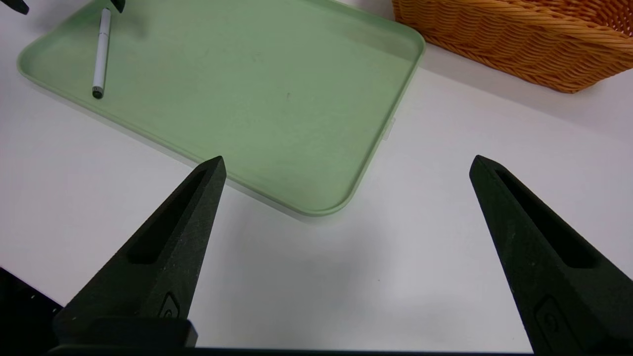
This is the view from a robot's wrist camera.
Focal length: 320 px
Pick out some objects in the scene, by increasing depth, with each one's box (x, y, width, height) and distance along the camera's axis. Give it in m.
- brown wicker basket: [392, 0, 241, 93], 0.297 m
- green tray: [18, 0, 407, 216], 0.335 m
- white marker: [92, 8, 19, 91], 0.339 m

